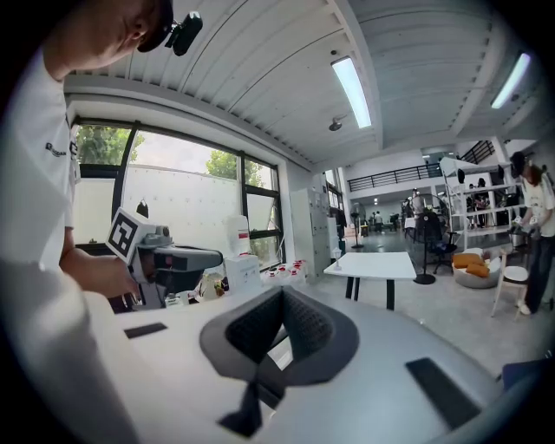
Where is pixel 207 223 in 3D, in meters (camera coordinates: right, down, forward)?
(-1.043, 0.040, 1.664)

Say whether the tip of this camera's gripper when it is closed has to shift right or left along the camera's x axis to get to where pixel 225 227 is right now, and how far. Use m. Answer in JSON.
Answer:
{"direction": "left", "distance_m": 0.655}

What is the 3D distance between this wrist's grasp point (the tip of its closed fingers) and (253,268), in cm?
146.0

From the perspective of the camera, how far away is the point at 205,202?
165.6 cm

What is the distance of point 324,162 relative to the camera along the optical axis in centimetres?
330.2

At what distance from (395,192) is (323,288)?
397.2 cm

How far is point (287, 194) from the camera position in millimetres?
2654

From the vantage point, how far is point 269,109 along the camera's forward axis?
1590 mm

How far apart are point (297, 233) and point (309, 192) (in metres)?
0.82

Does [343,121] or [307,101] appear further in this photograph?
[343,121]

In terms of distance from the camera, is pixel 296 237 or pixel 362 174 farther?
pixel 362 174

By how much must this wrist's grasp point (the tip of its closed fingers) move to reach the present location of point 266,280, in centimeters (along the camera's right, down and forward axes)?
(-22.2, 79.3, 162.6)

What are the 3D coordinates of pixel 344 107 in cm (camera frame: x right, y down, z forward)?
(95.3, -174.1, 153.7)

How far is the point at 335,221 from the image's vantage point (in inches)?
127.45

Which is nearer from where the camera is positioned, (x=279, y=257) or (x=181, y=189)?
(x=181, y=189)

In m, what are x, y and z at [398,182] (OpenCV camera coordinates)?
(3.761, -1.235, 3.352)

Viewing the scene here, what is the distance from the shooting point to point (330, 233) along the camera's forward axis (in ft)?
9.92

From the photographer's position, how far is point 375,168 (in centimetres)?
381.2

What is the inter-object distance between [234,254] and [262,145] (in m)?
1.93

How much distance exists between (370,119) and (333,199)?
11.112 feet

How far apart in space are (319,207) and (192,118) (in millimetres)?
2640

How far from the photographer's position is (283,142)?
2470 millimetres

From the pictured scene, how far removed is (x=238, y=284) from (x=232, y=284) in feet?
0.48

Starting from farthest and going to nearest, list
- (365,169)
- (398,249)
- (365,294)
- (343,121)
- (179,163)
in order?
(365,169), (398,249), (343,121), (365,294), (179,163)

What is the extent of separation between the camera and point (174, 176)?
4.453ft

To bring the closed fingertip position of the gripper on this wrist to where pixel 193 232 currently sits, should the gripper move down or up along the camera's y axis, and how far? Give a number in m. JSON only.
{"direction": "down", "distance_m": 0.110}

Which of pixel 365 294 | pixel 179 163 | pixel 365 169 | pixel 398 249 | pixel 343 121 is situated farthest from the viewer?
pixel 365 169
